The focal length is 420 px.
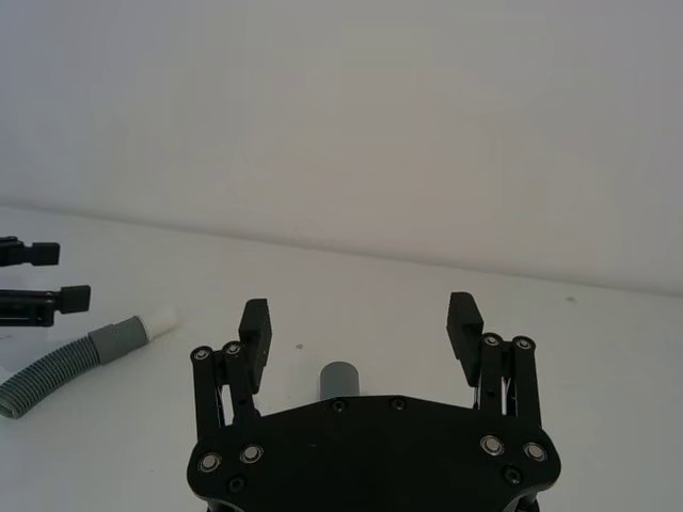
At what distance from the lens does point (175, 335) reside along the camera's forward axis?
0.362 metres

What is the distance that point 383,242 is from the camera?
472 mm

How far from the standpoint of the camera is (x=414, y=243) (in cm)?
46.4

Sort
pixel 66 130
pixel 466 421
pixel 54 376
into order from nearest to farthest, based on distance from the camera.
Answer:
pixel 466 421 → pixel 54 376 → pixel 66 130

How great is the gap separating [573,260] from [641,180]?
0.098 m

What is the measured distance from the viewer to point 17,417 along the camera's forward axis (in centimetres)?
28.4

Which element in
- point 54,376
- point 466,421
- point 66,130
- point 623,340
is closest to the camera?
point 466,421

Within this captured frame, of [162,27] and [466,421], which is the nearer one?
[466,421]

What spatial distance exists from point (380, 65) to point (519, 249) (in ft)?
0.762

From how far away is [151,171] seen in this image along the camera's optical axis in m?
0.490

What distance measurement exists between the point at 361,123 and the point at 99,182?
0.335m

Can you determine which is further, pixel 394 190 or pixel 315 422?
pixel 394 190

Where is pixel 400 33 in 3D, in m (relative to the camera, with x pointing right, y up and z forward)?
(0.049, 0.190, 0.356)

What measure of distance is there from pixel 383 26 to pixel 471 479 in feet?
1.179

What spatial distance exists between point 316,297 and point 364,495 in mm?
324

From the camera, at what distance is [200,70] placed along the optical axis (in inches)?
16.40

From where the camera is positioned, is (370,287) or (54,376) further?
(370,287)

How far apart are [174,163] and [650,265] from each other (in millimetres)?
520

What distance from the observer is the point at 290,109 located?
0.415m

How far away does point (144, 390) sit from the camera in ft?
1.025

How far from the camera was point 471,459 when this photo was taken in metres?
0.102

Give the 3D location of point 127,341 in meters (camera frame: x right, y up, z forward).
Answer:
(-0.169, -0.067, 0.327)

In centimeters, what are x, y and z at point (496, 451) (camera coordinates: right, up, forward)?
(3.8, -4.9, 10.3)
